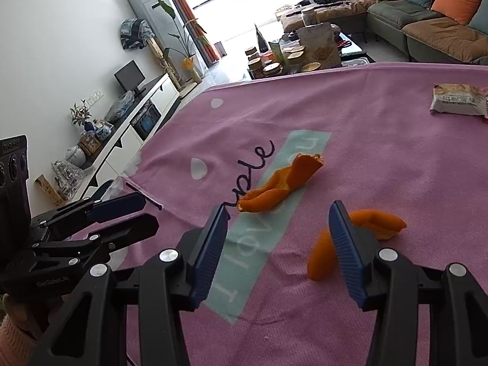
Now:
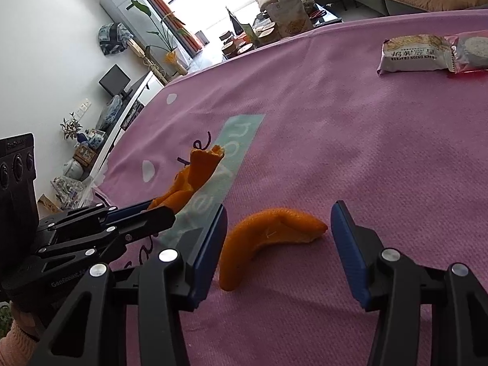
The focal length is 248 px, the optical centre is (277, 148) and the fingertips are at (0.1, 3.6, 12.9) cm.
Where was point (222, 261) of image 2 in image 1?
[312, 254]
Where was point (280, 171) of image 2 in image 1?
[355, 182]
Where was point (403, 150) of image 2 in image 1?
[454, 173]
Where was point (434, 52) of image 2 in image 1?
[474, 100]
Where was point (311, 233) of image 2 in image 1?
[392, 231]
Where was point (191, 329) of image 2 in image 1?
[267, 321]
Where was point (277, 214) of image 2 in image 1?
[370, 213]
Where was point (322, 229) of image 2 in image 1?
[400, 228]
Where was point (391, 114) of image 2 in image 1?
[444, 145]
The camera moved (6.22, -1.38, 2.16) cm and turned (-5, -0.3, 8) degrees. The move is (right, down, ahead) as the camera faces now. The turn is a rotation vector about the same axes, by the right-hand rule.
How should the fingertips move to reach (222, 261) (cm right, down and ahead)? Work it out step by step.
In image 1: (312, 254)
Lens distortion: too large to triangulate
Estimated depth ≈ 11.9 cm
Right of the camera ≈ -2.9 cm
Down from the camera ≈ 6.0 cm
From the fingertips = (right, down, depth) - fingertips = (-2.9, 6.0, 11.9) - (0.1, 3.6, 12.9) = (-3.0, 2.4, -1.0) cm
Would closing now pinch that exact spot? no
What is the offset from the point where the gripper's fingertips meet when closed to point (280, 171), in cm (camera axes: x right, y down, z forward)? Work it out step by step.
In image 1: (355, 182)
Lens distortion: small
Without the rotation = (355, 182) rotated by (5, 0.3, -8) degrees = (358, 149)
Disparity in x = 358 - 280 = 78 px
Pixels from centre = 358 - 277 = 81 px
Depth = (focal length * move right - pixels from centre * move ahead) / disparity = (248 * 6.22 - 81 * 2.16) / 78 = (1542.56 - 174.96) / 78 = 1367.6 / 78 = 17.5 cm
Right of the camera = (x - centre x) * depth / focal length = (280 - 277) * 17.5 / 248 = 0.2 cm
Down from the camera = (y - centre y) * depth / focal length = (171 - 148) * 17.5 / 248 = 1.6 cm
From the fingertips = (right, down, depth) - fingertips = (0.2, 1.6, 17.5) - (0.1, 3.6, 12.9) = (0.1, -2.0, 4.6) cm
Would closing now pinch that exact spot? no
